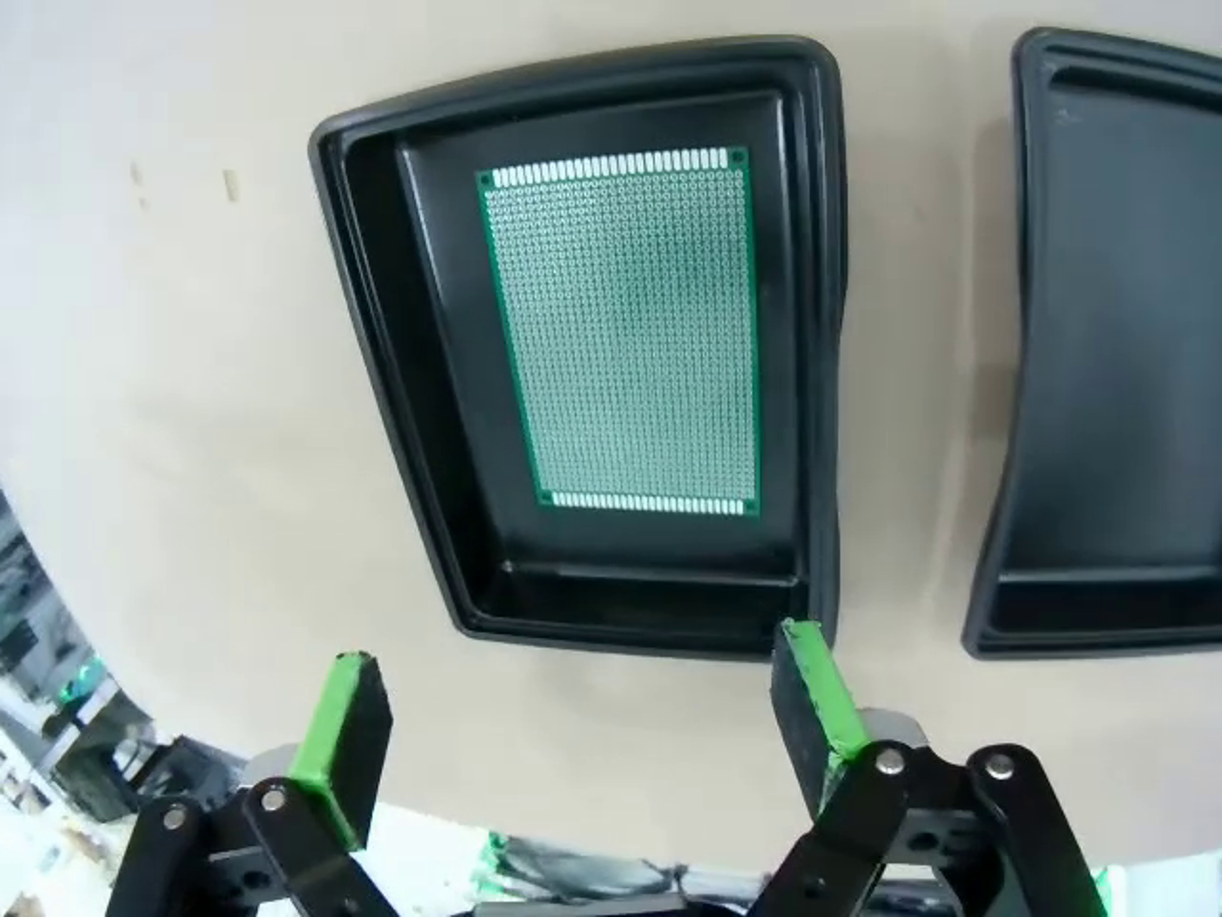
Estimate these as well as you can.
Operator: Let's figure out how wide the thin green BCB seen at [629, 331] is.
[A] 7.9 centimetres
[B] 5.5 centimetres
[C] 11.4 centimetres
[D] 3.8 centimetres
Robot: A
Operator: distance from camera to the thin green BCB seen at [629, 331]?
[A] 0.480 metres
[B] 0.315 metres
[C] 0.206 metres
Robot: C
